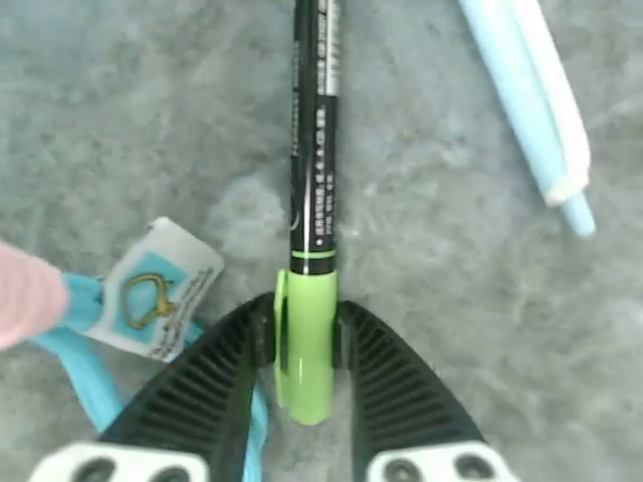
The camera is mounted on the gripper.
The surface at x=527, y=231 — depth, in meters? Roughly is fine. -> Its depth is about 0.12 meters.
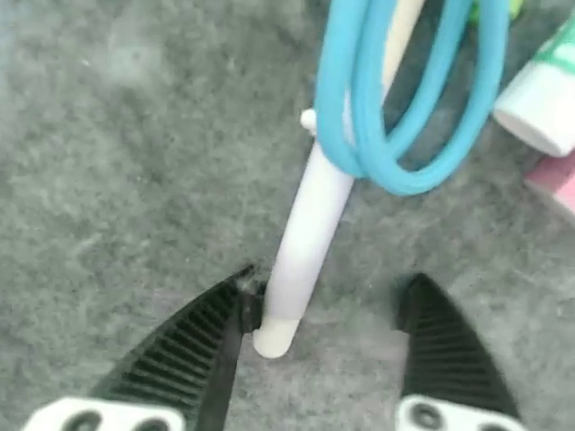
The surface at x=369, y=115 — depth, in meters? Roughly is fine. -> Its depth is about 0.08 meters.
